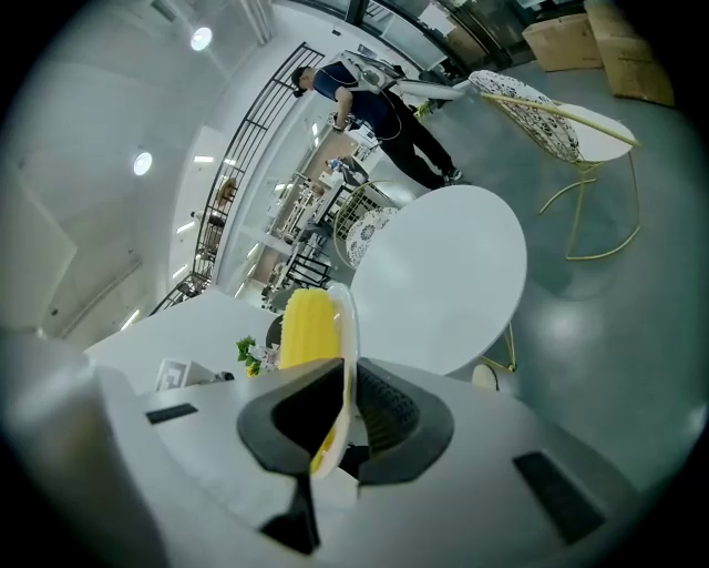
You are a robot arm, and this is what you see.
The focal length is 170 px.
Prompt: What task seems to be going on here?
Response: The gripper seems to be picking up or moving a pale dish with a yellow corn-like item on it.

Prompt: Is it more than 0.3 feet from the camera to the corn at <310, 327>? Write 1 for yes and 0 for no.
Response: 1

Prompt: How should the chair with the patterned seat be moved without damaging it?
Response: Lift it by its metal frame rather than dragging it or pulling on the patterned fabric.

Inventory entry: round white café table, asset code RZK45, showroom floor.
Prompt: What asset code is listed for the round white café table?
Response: Asset code RZK45

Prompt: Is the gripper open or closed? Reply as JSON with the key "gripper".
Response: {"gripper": "closed"}

